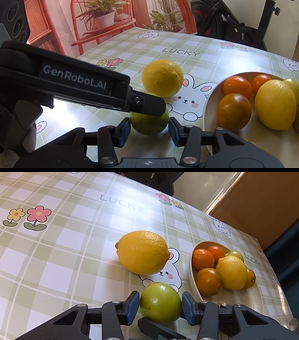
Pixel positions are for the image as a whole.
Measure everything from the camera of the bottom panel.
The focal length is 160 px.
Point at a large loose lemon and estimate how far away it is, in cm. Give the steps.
Pixel: (143, 252)
Edges: (120, 261), (166, 244)
Apparent size = √((166 − 120)² + (261 − 244)²) = 49 px
Actual size ≈ 5.7 cm
Distance = focal length × actual size ÷ apparent size = 160 × 5.7 ÷ 49 = 18.6 cm
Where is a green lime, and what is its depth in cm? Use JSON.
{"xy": [161, 302], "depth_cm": 13.2}
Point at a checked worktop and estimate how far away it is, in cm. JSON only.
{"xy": [56, 252], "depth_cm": 16.2}
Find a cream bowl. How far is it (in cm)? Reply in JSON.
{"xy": [193, 281], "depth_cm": 20.8}
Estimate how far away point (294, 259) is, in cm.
48.5
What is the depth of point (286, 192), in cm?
44.1
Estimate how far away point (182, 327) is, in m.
0.185
